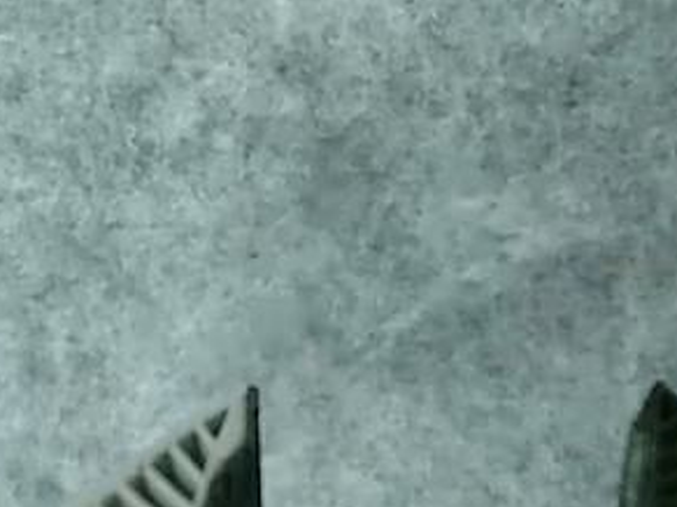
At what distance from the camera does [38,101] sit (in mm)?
140

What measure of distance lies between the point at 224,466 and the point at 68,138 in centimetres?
5.3

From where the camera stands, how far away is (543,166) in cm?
14.0

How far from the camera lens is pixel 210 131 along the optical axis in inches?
5.51

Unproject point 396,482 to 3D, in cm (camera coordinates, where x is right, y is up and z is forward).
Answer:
(0.8, -3.1, 14.2)

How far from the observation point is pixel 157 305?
14.1cm

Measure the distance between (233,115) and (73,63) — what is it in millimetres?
22

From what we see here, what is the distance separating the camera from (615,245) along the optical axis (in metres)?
0.14

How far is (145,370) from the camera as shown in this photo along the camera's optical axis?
14.2 centimetres

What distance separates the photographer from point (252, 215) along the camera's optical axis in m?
0.14

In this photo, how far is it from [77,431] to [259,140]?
46mm

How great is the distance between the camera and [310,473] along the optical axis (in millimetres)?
142

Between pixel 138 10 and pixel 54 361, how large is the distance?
4.8 centimetres

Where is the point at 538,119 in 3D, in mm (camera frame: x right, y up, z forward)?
(27, 18, 140)

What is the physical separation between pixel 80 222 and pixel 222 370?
0.03 metres

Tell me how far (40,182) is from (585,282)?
7.3cm

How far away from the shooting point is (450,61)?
5.49 inches

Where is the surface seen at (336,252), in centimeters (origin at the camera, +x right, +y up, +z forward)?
(0.0, 0.0, 14.0)
